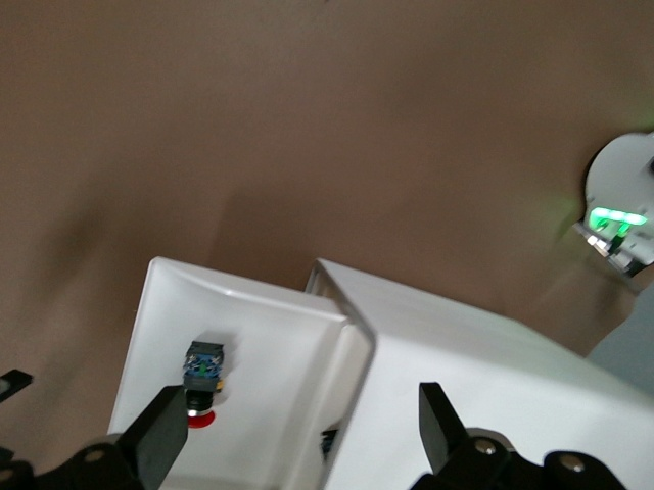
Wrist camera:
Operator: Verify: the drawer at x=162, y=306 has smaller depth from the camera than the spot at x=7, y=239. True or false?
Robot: true
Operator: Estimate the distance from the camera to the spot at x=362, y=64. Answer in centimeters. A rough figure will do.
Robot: 52 cm
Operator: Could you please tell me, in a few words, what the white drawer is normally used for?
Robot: Storing small items
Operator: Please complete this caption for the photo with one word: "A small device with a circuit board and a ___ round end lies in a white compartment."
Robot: Red
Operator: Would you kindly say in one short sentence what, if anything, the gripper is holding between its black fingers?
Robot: The gripper does not appear to be holding anything between its fingers.
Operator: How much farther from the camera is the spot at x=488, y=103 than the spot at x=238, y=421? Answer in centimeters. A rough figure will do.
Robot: 16 cm
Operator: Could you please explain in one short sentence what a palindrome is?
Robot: A palindrome is a word or phrase that reads the same forwards and backwards.
